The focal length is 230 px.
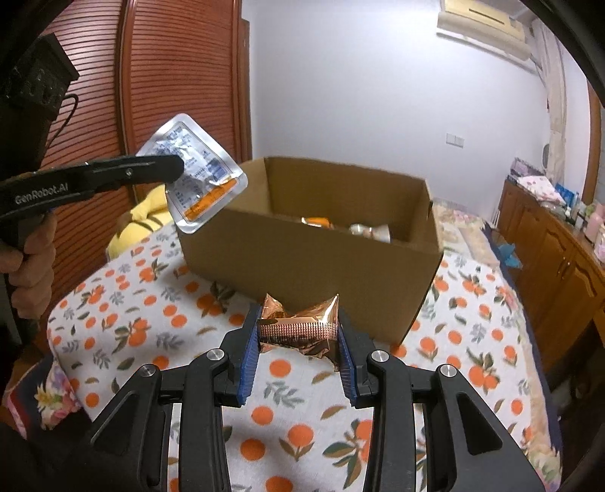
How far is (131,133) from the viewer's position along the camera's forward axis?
62.5 centimetres

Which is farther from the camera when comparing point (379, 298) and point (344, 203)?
point (344, 203)

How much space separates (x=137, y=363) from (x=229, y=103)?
131.1 centimetres

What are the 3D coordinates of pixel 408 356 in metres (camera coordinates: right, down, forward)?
(0.120, 0.112, 0.210)

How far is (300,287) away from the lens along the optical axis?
23.4 centimetres

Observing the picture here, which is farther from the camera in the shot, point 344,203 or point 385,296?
point 344,203

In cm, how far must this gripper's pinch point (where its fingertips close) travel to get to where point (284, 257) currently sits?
9.7

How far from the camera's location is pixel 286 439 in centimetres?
14.6

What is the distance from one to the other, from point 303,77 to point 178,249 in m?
2.08

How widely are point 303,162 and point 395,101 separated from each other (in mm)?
1779

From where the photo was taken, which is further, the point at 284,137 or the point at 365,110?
the point at 284,137

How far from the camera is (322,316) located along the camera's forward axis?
10.4cm

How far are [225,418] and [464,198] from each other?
2328 mm

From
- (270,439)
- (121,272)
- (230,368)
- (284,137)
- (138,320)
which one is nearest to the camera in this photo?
(230,368)

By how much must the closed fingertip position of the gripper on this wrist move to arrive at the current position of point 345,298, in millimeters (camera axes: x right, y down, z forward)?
(46, 8, 87)

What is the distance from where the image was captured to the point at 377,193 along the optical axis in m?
0.37

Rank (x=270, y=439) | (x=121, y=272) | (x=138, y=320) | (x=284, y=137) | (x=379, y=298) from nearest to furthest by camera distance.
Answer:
(x=270, y=439), (x=379, y=298), (x=138, y=320), (x=121, y=272), (x=284, y=137)

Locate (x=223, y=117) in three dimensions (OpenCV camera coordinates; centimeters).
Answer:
(-39.1, -72.6, 107.5)

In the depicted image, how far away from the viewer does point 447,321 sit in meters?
0.24

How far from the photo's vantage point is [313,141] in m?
2.03

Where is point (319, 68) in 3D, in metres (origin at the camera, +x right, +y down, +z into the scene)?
(0.211, -1.629, 1.601)

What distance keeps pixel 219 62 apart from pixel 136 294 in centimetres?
121.8

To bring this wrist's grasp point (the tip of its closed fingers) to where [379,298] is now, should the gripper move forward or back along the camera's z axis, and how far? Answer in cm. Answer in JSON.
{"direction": "forward", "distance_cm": 6.9}

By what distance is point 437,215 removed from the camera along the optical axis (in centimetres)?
20.9

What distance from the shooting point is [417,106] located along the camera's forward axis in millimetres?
1482

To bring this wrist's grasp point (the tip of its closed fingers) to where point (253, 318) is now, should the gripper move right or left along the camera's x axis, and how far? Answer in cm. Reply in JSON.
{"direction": "left", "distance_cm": 2.1}

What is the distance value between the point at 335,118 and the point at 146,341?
2.13 meters
